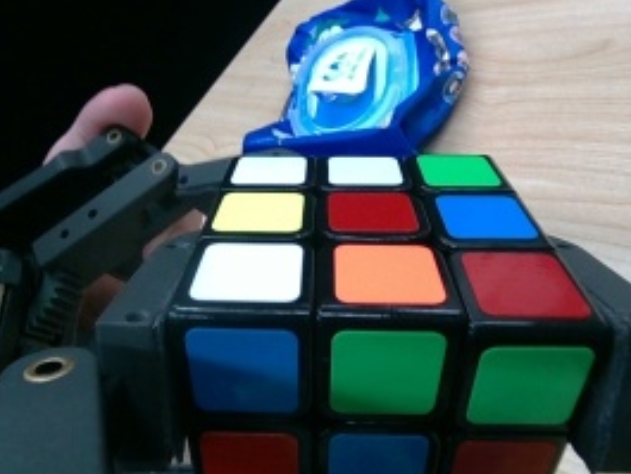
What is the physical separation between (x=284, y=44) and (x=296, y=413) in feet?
1.552

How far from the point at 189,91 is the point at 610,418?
93.6cm

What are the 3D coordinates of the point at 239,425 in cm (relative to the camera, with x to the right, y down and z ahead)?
(-1.1, 2.8, 7.7)

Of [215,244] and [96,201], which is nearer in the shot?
[215,244]

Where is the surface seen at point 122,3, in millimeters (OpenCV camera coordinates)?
(-316, -382, 845)

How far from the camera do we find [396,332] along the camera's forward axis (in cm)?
7.0

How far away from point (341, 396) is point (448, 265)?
0.026m

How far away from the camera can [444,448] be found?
80 mm

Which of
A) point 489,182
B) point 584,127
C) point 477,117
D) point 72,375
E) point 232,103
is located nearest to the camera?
point 72,375

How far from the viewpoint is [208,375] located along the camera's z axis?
0.072m

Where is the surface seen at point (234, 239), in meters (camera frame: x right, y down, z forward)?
(-0.013, 0.000, 0.084)

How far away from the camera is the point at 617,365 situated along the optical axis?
70 millimetres

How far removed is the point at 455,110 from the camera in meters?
0.309

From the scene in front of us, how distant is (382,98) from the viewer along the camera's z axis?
1.054 feet

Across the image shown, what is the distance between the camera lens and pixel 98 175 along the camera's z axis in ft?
0.508

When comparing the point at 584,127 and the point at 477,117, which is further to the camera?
the point at 477,117

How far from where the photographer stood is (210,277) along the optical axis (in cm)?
7.5

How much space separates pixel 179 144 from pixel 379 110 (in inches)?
10.21

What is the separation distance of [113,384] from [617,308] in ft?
0.230

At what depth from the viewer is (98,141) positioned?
15.7 centimetres

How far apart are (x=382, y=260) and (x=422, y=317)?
0.014m

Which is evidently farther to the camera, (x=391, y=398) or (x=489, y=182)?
(x=489, y=182)

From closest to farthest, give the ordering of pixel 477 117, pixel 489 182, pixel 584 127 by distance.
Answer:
pixel 489 182 < pixel 584 127 < pixel 477 117
